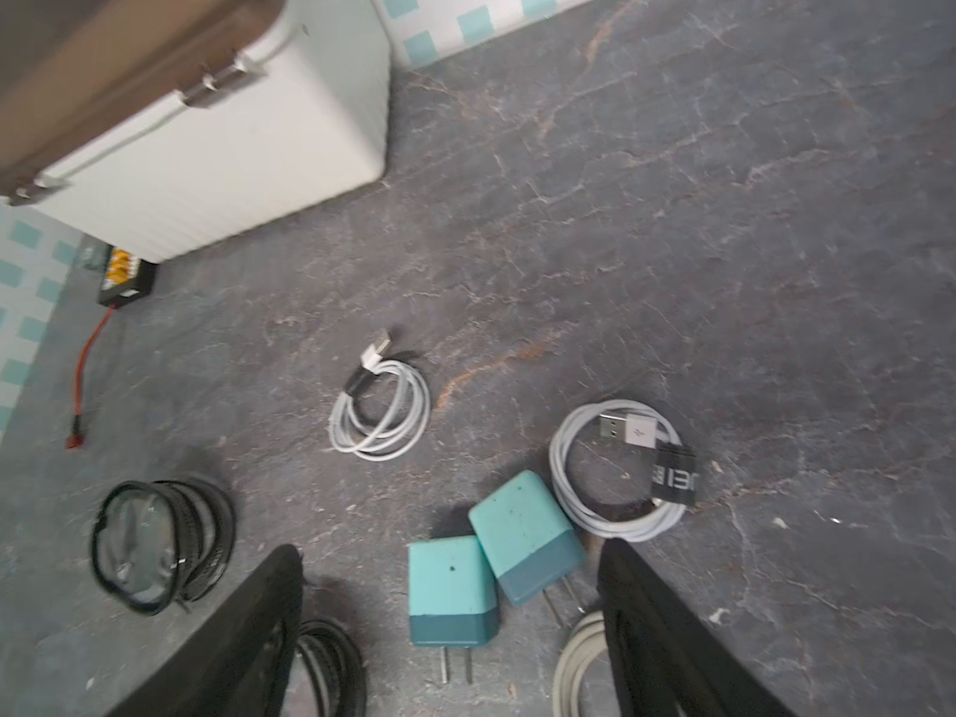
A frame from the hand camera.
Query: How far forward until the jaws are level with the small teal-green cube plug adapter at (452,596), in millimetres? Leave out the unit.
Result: 65
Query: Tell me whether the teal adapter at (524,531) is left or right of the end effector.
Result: right
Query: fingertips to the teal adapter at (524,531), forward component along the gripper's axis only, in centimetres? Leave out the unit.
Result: 7.5
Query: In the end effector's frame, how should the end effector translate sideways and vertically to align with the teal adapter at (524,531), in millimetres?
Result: right by 37; down by 74
